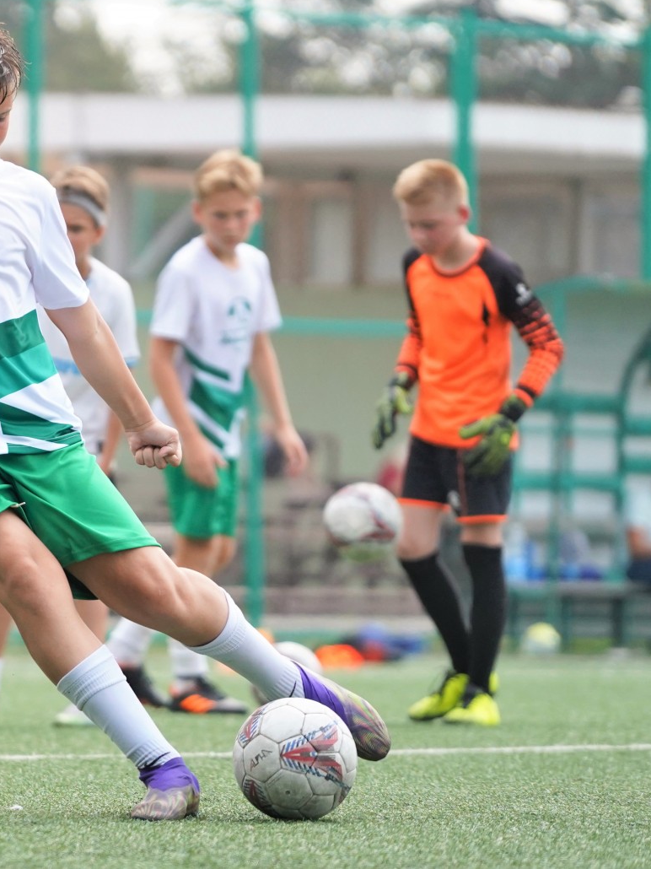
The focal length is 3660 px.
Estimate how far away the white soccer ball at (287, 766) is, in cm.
787.9
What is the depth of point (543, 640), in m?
24.094
